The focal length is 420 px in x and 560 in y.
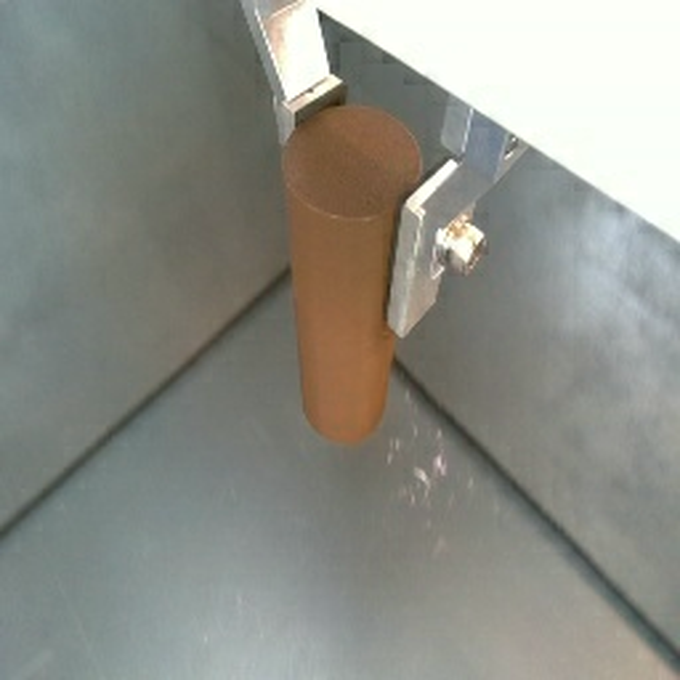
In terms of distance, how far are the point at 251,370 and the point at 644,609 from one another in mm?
290

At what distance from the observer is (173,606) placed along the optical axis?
0.849 feet

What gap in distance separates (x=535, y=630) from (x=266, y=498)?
7.27 inches

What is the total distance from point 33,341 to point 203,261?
0.396 feet

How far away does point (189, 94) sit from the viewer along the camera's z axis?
31.4cm

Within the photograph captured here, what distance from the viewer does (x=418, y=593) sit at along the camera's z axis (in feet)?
0.876

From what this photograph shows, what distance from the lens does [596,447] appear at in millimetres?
267

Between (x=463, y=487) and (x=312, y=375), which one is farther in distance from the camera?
(x=463, y=487)

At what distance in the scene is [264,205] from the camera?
1.163ft

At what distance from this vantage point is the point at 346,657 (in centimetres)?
25.0

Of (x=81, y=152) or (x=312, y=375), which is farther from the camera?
(x=81, y=152)

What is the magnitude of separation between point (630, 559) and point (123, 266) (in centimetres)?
36.8

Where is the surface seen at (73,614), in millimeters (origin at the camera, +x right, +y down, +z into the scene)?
(-160, 126, 255)

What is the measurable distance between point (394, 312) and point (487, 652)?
0.206m

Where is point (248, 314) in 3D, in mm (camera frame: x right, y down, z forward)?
(-72, -18, 358)

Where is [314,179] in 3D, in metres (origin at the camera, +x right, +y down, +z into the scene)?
(-0.005, -0.035, 0.120)

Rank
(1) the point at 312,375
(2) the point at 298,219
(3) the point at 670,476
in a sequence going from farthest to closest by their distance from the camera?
1. (3) the point at 670,476
2. (1) the point at 312,375
3. (2) the point at 298,219

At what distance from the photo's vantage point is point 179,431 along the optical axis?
0.310 metres

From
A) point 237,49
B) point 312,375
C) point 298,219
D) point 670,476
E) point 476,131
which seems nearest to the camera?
point 476,131

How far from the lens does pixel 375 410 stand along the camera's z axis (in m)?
0.183

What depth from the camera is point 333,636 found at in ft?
0.836

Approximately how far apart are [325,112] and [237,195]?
222mm

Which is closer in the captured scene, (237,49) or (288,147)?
(288,147)
